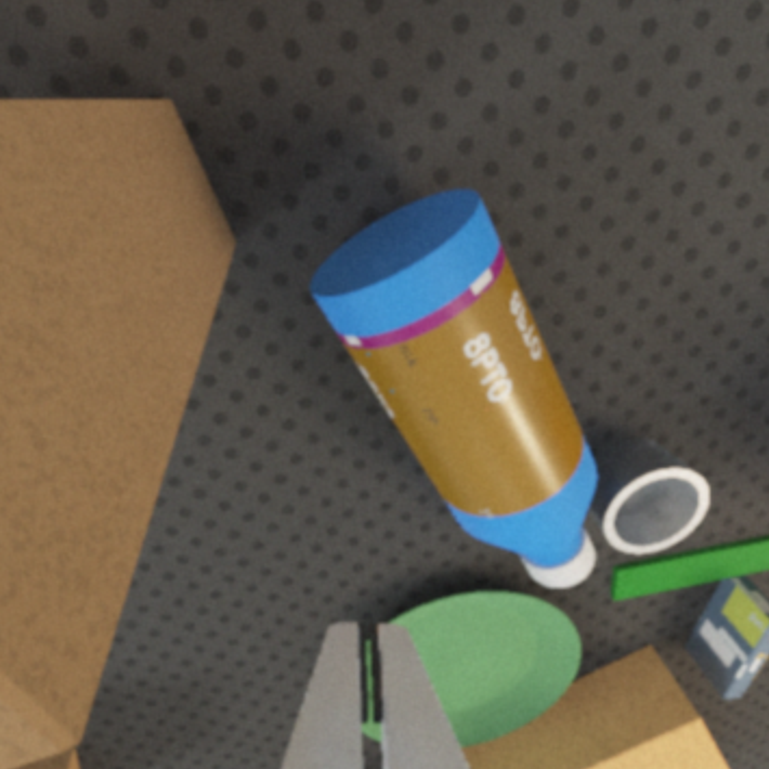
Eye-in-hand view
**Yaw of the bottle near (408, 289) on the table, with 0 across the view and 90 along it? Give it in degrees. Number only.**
62

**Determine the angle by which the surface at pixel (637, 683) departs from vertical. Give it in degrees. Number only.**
0

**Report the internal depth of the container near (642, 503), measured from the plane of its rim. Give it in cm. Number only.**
2.0

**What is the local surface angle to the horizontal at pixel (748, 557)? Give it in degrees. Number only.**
1

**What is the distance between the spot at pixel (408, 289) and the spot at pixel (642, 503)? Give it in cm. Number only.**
19.7

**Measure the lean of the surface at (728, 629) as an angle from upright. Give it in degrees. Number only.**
0

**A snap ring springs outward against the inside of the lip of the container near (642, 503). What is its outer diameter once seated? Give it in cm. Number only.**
4.0

